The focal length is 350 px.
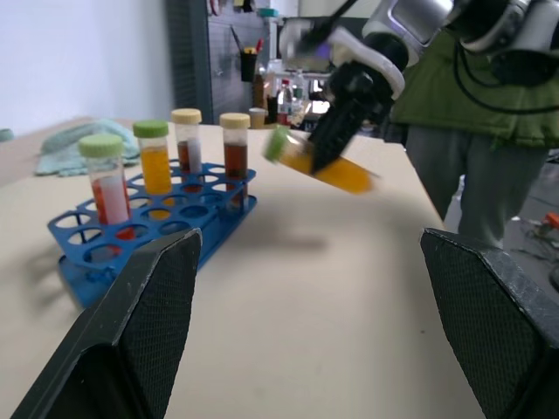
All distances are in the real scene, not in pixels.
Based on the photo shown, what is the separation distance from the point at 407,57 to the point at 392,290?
8.76 inches

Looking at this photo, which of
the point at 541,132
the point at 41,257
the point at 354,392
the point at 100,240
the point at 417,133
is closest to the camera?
the point at 354,392

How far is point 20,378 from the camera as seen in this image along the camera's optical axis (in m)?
0.213

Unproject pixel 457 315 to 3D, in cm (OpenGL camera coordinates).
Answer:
(4.2, -2.5, -8.1)

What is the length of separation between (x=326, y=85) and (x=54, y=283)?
1.003 ft

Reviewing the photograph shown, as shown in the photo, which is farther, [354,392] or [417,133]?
[417,133]

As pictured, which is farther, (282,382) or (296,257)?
(296,257)

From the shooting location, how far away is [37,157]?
59.5 centimetres

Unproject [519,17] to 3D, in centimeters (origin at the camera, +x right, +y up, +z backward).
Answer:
(23.4, 19.0, -33.4)

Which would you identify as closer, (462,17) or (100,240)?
(100,240)

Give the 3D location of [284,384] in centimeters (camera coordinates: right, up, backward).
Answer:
(0.2, -11.0, -21.6)

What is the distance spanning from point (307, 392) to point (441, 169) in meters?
0.943

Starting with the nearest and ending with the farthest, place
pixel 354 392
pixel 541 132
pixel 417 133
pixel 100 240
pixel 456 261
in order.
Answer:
pixel 456 261
pixel 354 392
pixel 100 240
pixel 541 132
pixel 417 133

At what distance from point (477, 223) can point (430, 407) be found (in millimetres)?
988

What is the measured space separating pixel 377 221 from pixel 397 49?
192mm

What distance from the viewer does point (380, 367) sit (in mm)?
229

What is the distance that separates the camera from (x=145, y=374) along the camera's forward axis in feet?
0.208

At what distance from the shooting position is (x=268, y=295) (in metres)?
0.293

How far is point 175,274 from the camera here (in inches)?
3.16

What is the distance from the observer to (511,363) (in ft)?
0.206

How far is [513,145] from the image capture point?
88.9 cm

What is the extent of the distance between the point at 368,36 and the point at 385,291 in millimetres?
244

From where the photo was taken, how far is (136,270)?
70mm
